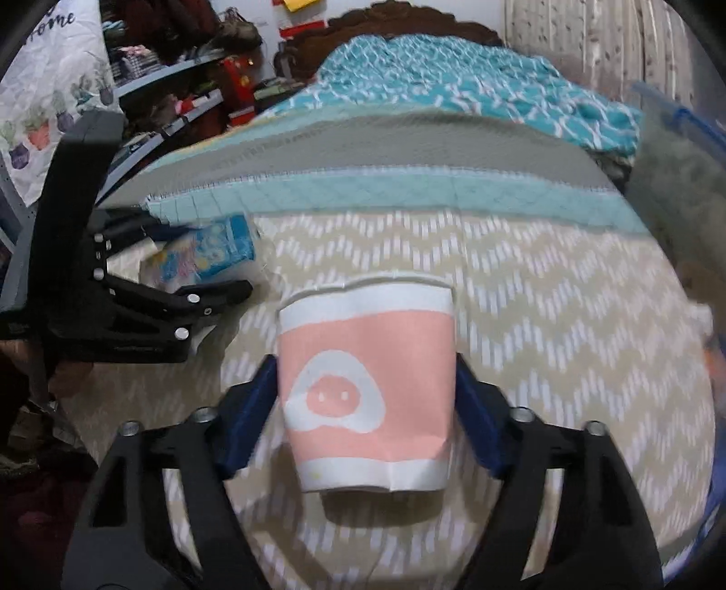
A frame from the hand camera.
**Question:** Between the pink-and-white paper cup at (367, 386) and the packet at (213, 248), what's closest to the camera? Return JSON.
**Answer:** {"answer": "pink-and-white paper cup"}

**Question:** The pink-and-white paper cup at (367, 386) to the packet at (213, 248), how far (inches)? Round it. Return JSON.
**Answer:** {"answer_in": 6}

**Question:** Tell which is farther away: the spot at (194, 369) or the spot at (551, 212). Return JSON.
**Answer:** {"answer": "spot at (551, 212)"}

**Question:** In this image, which is closer: the spot at (367, 274) or the spot at (209, 90)? Return JSON.
**Answer:** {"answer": "spot at (367, 274)"}

**Question:** From where this photo was taken, how far away is the spot at (209, 362) (inches)? Round it. Return JSON.
**Answer:** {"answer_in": 6}

**Question:** Could you work out the distance between the spot at (209, 90) and the spot at (367, 274) (inches)? Round it. Return JSON.
**Answer:** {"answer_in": 92}

**Question:** Are the camera and the spot at (238, 381) separated by more than 4 in? Return JSON.
**Answer:** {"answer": true}

**Question:** how far away is the spot at (457, 225) from the camera in this shot
[inches] Round it. Return JSON.
**Answer:** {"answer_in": 8}

